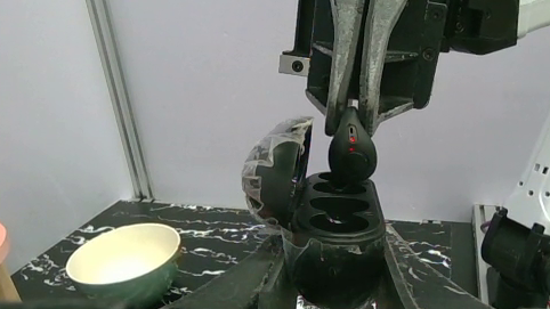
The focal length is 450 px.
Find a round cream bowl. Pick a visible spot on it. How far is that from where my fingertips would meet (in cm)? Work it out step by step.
Where the fingertips would meet: pixel (334, 235), depth ≈ 14.9 cm
Round cream bowl: pixel (127, 265), depth ≈ 67.3 cm
Forward = object depth - fingertip depth = 67.3 - 14.9 = 52.4 cm
Right of the fingertips ≈ -32.3 cm
Down from the fingertips ≈ 11.4 cm
Distance = sqrt(forward^2 + right^2 + down^2) = sqrt(52.4^2 + (-32.3)^2 + 11.4^2) = 62.6 cm
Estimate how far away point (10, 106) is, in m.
0.706
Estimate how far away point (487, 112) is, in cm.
79.8
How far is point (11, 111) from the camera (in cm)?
70.9
